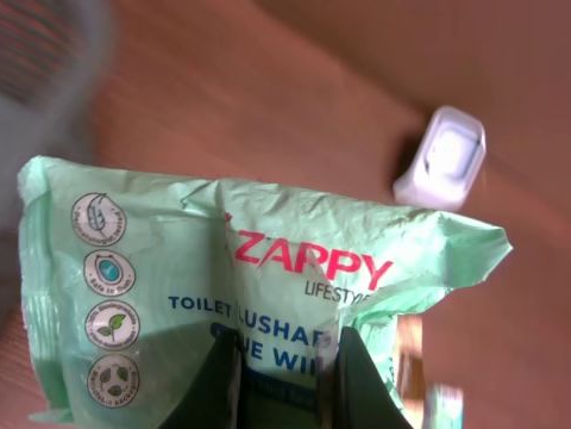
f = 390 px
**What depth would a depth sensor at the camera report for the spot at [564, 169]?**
635 millimetres

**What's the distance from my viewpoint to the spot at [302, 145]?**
591 millimetres

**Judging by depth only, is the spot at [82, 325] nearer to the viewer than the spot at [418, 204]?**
Yep

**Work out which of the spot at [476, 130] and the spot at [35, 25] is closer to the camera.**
The spot at [35, 25]

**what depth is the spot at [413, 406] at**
528 millimetres

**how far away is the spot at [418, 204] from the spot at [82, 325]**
566 millimetres

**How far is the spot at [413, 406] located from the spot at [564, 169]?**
441 millimetres

